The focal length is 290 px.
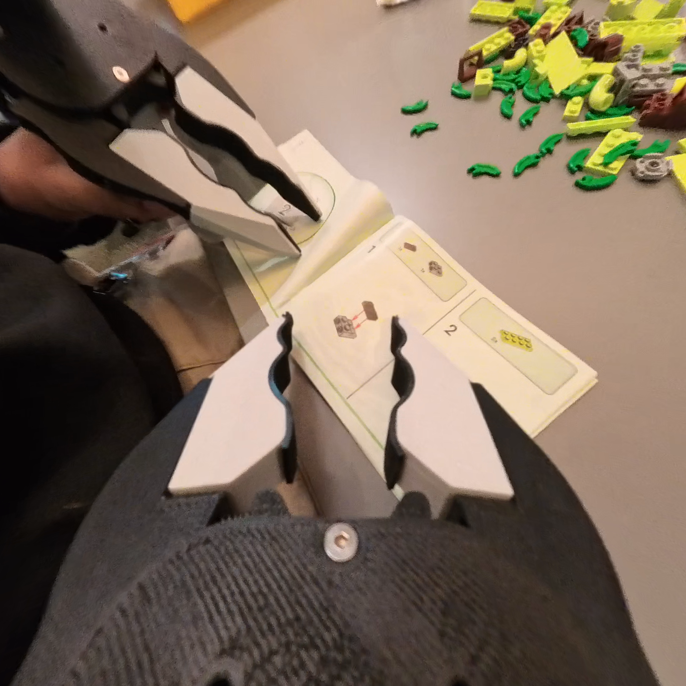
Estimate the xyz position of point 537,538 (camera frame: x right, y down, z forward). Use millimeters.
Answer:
(37, 37, 54)

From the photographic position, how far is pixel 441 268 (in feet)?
0.543

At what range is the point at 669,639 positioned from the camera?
98 mm

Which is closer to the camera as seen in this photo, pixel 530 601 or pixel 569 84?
pixel 530 601

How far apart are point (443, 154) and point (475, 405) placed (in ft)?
0.612

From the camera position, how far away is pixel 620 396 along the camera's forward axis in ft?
0.411

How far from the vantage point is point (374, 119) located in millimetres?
223

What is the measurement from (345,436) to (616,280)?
15.6cm

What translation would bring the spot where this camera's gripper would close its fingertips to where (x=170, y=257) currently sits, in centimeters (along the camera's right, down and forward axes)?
(-13.2, -5.1, 6.9)

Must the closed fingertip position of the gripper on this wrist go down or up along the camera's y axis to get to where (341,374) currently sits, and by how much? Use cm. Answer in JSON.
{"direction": "down", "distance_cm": 3.2}

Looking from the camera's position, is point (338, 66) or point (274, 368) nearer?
point (274, 368)

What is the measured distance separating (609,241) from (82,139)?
26.0 centimetres

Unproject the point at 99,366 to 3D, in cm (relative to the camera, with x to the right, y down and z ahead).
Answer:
(-11.8, 1.1, 13.9)

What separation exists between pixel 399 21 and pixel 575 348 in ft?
1.068

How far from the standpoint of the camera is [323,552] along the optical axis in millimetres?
49

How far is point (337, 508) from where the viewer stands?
0.133m

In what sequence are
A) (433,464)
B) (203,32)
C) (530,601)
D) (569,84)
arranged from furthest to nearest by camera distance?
(203,32) → (569,84) → (433,464) → (530,601)

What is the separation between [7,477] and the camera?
106 millimetres

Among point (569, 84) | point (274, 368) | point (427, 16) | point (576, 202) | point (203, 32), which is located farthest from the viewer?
point (203, 32)

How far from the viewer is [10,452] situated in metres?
0.109

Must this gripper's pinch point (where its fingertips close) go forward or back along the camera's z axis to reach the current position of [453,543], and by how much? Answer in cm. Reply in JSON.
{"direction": "back", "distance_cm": 10.3}

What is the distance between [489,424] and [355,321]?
0.329ft

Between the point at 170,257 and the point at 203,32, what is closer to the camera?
the point at 170,257

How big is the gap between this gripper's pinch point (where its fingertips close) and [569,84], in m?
0.212

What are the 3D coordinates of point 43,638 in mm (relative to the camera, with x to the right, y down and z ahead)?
(-44, 44, 43)

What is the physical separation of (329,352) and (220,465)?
101 millimetres

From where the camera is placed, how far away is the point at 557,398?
0.129 meters
